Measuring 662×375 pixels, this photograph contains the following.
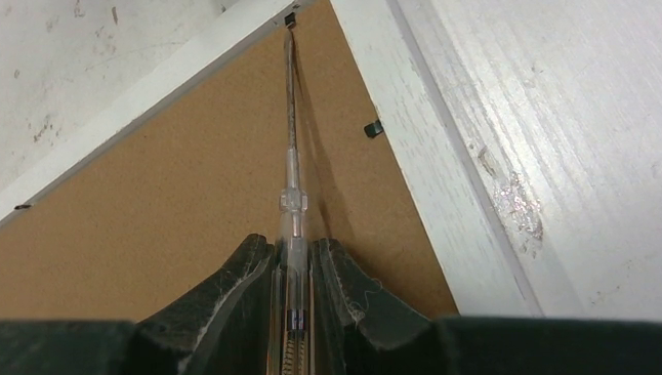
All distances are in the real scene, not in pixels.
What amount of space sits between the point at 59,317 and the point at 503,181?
0.727 feet

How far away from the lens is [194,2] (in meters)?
0.226

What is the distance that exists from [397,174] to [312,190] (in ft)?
0.104

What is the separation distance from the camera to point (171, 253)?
0.188 meters

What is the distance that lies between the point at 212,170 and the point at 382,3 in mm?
91

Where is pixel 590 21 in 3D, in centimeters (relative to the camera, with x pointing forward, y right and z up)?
(14.2, 8.0, 5.1)

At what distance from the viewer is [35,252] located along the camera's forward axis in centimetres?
23.8

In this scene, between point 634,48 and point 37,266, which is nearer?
point 634,48

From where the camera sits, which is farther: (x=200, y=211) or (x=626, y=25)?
(x=200, y=211)

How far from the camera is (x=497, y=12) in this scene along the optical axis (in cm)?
15.5

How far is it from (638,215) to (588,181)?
0.016m

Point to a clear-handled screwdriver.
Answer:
(290,255)

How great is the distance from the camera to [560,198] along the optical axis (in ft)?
0.462

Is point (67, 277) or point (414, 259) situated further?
point (67, 277)

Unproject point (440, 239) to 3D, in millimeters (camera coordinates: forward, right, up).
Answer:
(134, 32, -15)

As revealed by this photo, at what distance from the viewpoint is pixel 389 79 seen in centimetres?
14.6

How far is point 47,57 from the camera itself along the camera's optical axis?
288mm

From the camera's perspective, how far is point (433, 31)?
0.165 metres
